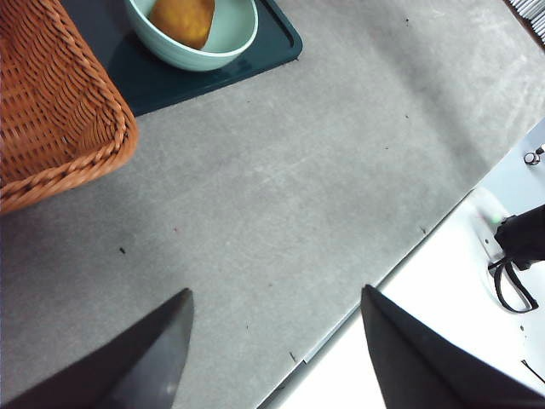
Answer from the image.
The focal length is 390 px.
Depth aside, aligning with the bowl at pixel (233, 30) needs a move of two inches left and four inches up.
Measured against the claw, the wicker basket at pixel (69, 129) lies left.
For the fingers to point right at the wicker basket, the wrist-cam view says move up.
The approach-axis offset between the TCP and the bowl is twelve inches.
